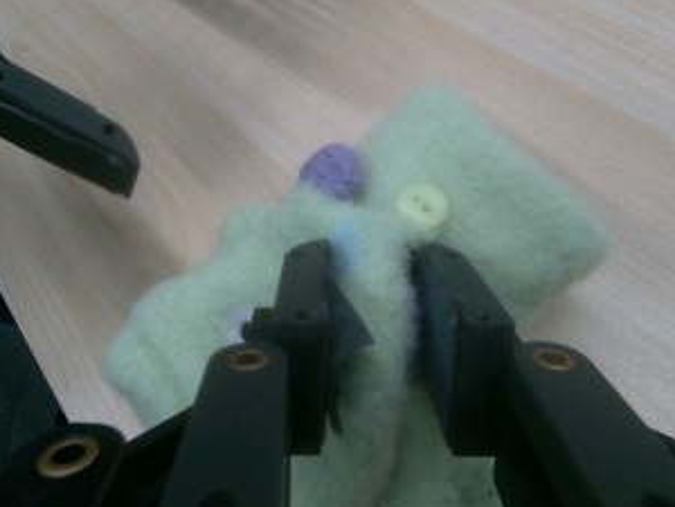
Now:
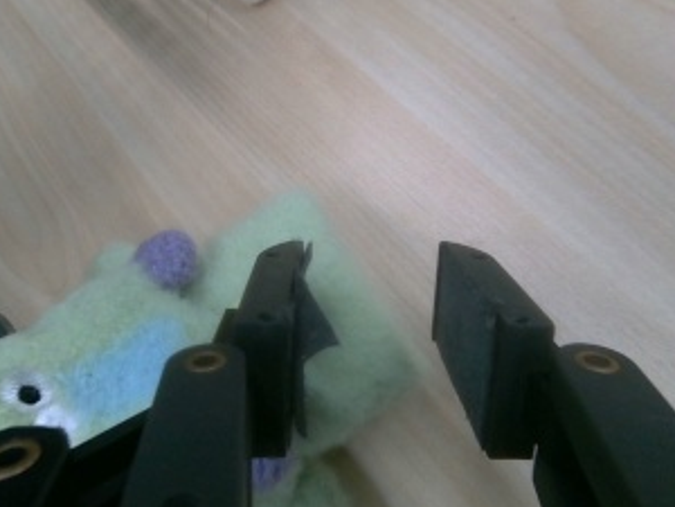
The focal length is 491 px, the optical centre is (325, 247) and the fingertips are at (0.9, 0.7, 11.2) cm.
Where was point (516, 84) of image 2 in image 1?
[630, 26]
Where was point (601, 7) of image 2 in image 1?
out of view
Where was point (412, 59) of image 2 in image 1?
[520, 16]
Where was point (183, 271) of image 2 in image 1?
[353, 179]
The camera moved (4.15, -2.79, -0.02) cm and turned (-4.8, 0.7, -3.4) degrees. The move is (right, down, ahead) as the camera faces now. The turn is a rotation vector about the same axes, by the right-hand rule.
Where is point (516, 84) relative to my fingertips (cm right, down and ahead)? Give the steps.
Same point in image 1: (630, 26)
Lens distortion: small
Without the rotation = (630, 26) rotated by (4.8, -0.7, 3.4) degrees = (648, -4)
Shift in x = 648 - 516 = 132 px
Pixels from centre = 648 - 325 = 323 px
Depth = (focal length * move right - pixels from centre * move ahead) / shift = (491 * 4.15 - 323 * (-0.02)) / 132 = (2037.65 - (-6.46)) / 132 = 2044.11 / 132 = 15.5 cm
Right of the camera = (x - centre x) * depth / focal length = (516 - 325) * 15.5 / 491 = 6.0 cm
Down from the camera = (y - centre y) * depth / focal length = (84 - 247) * 15.5 / 491 = -5.1 cm
From the fingertips = (right, down, depth) - fingertips = (6.0, -5.1, 15.5) - (0.9, 0.7, 11.2) = (5.1, -5.8, 4.3) cm
Is that point where the fingertips would close? no
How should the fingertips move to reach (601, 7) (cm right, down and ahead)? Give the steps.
Same point in image 1: out of view, so can't triangulate
Estimated depth ~ 15.3 cm
Right of the camera = (x - centre x) * depth / focal length = (601 - 325) * 15.3 / 491 = 8.6 cm
Down from the camera = (y - centre y) * depth / focal length = (7 - 247) * 15.3 / 491 = -7.5 cm
From the fingertips = (right, down, depth) - fingertips = (8.6, -7.5, 15.3) - (0.9, 0.7, 11.2) = (7.7, -8.2, 4.1) cm
Is that point where the fingertips would close? no
